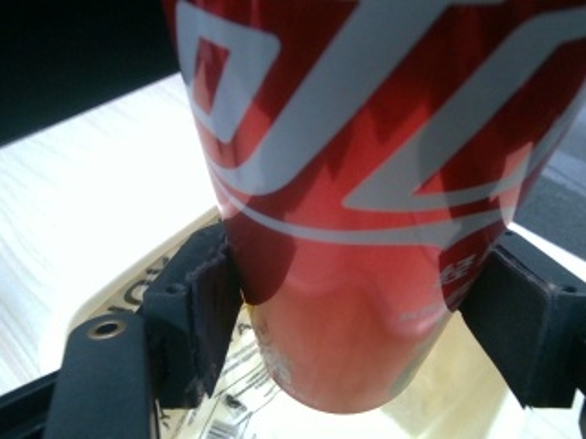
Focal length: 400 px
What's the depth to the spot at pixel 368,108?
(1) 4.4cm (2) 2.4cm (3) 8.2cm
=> 1
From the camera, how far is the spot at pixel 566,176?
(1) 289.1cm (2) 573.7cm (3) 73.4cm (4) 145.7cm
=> 4
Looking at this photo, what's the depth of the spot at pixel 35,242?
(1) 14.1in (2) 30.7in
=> 1
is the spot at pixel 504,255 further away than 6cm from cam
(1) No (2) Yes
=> 2
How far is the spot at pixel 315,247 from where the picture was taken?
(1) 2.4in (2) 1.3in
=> 1
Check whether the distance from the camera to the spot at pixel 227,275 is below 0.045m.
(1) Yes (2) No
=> 2
